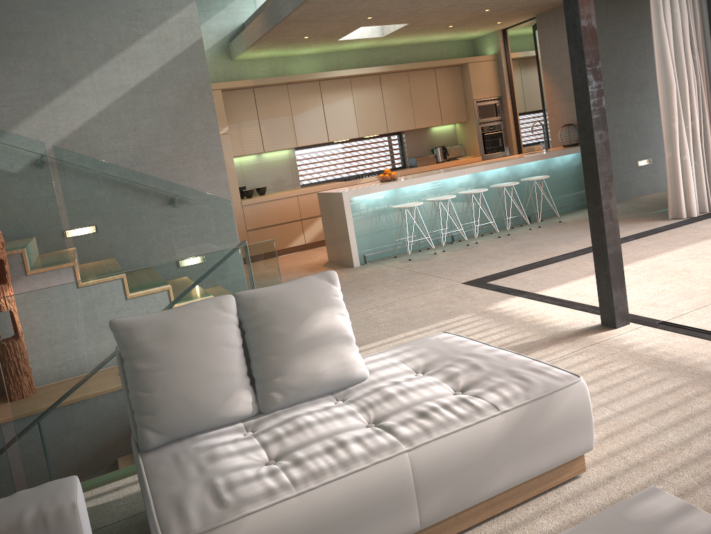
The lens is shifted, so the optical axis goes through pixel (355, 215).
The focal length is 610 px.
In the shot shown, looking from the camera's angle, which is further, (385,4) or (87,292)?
(385,4)

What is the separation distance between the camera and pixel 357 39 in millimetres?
9119

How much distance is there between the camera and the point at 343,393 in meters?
2.57

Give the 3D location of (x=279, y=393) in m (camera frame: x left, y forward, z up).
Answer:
(0.31, 2.46, -0.72)

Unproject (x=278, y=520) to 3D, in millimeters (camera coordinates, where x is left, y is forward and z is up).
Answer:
(226, 1804, -896)

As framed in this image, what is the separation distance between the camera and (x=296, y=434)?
2.20 m

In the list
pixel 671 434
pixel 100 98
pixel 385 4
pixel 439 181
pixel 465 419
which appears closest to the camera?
pixel 465 419

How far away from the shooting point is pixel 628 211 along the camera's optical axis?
8.09m

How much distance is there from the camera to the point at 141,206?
495 cm

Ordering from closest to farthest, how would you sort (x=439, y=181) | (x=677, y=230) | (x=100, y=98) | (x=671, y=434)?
(x=671, y=434)
(x=100, y=98)
(x=677, y=230)
(x=439, y=181)

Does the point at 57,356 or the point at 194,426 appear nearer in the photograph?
the point at 194,426

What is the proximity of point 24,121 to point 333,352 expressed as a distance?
4623mm

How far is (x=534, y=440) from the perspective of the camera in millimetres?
2200

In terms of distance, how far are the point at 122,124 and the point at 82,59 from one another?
2.31 ft

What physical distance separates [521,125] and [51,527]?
36.6 ft

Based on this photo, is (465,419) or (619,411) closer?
(465,419)

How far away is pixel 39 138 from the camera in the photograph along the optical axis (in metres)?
5.81

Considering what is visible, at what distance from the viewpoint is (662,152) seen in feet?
30.6

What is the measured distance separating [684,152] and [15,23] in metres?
7.06

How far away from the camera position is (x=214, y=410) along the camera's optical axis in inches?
92.5

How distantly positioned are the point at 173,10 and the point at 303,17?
1.48 m

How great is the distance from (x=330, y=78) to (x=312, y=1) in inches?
119

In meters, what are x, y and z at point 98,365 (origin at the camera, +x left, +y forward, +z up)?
(1.21, 2.88, -0.70)
